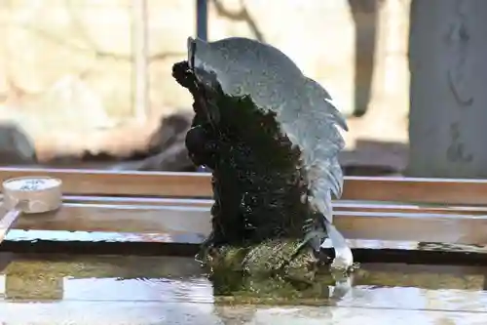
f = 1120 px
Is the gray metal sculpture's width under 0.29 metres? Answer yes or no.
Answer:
yes
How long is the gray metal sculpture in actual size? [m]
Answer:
around 0.33 metres
